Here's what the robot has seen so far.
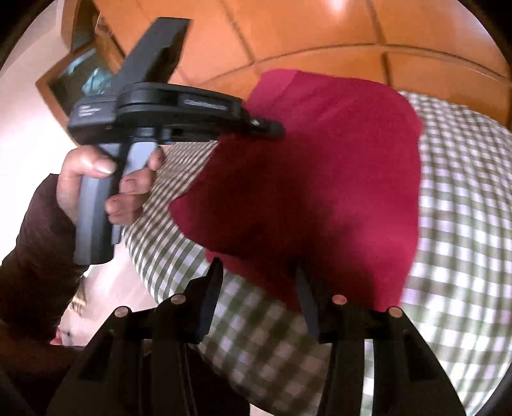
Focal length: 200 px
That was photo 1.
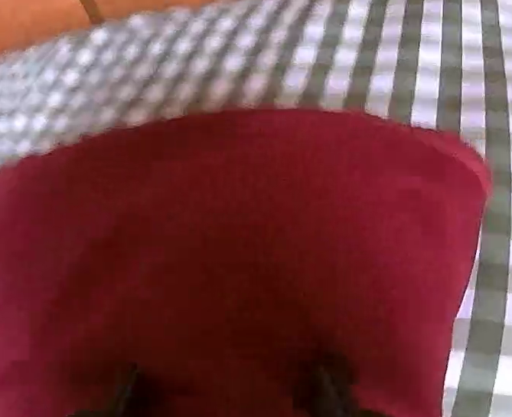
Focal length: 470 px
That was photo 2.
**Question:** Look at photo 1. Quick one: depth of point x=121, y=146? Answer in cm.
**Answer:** I'd estimate 10.1cm.

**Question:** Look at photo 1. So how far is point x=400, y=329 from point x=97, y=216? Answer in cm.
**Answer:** Roughly 17.4cm in a straight line.

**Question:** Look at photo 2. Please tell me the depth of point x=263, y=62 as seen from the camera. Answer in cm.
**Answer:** The depth is 33.6cm.

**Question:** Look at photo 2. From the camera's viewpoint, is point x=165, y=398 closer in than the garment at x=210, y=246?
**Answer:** yes

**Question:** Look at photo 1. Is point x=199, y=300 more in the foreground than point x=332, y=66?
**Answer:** yes

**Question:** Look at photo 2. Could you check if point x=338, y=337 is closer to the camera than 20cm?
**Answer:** yes

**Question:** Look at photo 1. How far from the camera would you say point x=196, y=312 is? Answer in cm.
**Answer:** It's roughly 6.9cm from the lens.

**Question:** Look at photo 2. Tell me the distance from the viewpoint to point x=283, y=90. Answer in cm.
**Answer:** Around 30.8cm.

